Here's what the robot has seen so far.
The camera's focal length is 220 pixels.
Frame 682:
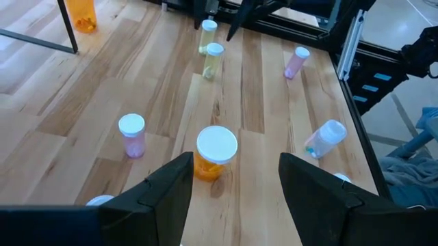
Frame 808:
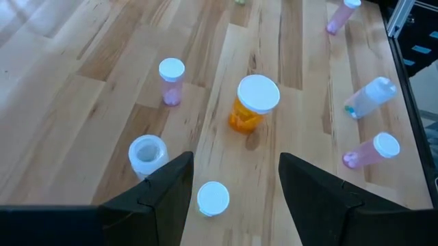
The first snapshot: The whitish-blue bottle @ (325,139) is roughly 1.3 inches across.
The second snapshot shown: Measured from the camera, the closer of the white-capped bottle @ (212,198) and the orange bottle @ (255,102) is the white-capped bottle.
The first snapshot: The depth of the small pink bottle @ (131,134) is 9.1 inches.
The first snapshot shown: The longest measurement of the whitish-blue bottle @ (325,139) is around 2.6 inches.
